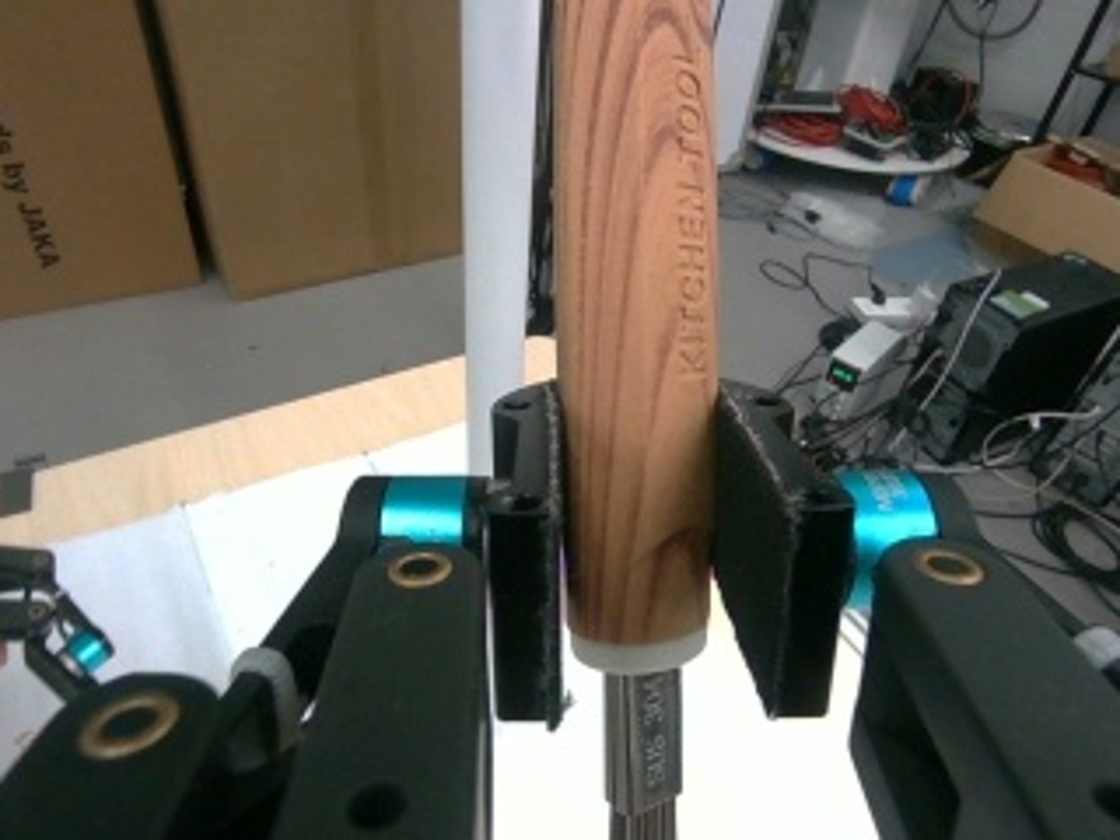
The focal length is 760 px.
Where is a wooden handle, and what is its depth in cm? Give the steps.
Position in the image: (635, 159)
Edges: (558, 322), (712, 322)
Size in pixels = 712 - 558 = 154 px
Physical size ≈ 2.0 cm
Distance = focal length · physical size / size in pixels = 760 · 2.0 / 154 = 9.9 cm
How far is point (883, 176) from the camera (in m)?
2.769
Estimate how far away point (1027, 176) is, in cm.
223.9
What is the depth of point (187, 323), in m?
1.742
